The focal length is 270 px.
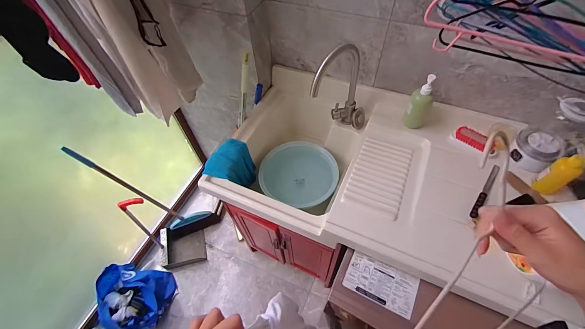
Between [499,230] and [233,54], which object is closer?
[499,230]

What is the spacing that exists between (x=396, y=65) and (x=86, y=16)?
0.916m

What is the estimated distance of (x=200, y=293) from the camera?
1526mm

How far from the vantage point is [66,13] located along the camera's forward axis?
63.0 centimetres

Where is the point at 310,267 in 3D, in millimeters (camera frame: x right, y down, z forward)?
(98, 555, 1423)

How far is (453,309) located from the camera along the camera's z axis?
2.300ft

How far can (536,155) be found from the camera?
31.68 inches

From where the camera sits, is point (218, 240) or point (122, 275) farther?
point (218, 240)

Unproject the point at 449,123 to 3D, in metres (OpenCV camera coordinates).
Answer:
(0.550, -0.142, 0.940)

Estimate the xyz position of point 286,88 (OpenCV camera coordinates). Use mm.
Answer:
(-28, -343, 1209)

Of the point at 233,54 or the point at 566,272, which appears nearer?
the point at 566,272

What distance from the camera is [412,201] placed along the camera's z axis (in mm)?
806

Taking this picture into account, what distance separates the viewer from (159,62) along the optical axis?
0.853m

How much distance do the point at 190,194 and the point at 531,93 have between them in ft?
6.094

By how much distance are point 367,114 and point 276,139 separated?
0.438 meters

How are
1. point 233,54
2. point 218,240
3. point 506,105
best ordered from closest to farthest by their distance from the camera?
point 506,105 → point 233,54 → point 218,240

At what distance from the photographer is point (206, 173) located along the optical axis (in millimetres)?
952

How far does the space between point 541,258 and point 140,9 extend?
93.5cm

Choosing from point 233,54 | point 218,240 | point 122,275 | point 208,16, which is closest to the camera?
point 208,16

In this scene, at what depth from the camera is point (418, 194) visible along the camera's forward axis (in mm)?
820

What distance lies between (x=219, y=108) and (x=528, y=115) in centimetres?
125.6

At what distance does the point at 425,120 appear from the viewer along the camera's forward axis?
37.06 inches

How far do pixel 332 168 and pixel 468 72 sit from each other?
21.68 inches
